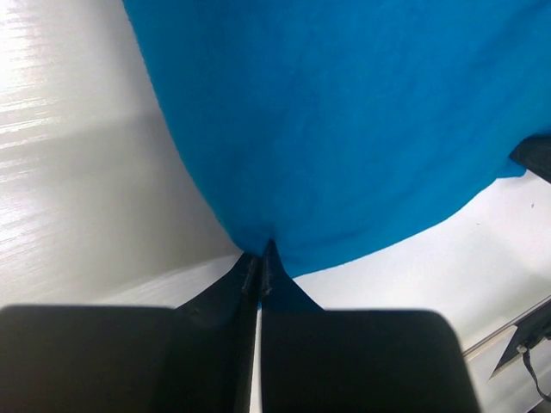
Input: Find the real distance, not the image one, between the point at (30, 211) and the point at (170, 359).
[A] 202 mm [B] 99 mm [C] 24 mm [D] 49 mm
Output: B
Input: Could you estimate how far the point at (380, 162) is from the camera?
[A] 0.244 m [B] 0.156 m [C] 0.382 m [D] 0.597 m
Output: B
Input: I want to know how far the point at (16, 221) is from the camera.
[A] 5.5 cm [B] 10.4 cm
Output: B
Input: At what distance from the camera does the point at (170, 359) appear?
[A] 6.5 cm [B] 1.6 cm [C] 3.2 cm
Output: C
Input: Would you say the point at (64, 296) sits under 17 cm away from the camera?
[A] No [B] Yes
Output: B
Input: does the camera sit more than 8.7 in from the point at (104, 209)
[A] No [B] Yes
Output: A
